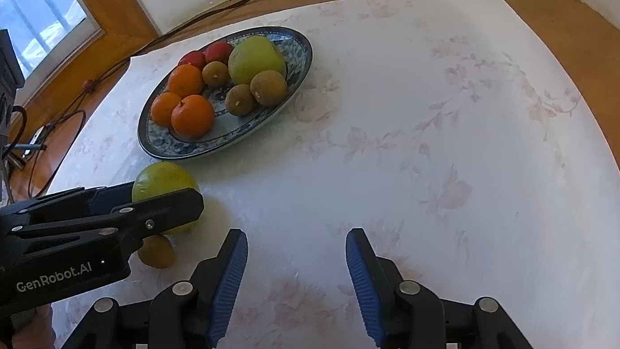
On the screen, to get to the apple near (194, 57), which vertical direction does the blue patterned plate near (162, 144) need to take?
up
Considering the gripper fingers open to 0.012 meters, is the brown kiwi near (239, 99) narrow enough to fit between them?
no
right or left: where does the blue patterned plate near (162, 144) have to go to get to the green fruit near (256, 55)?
right
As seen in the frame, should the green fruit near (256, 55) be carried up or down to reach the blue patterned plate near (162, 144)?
down
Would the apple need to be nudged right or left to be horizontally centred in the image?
right
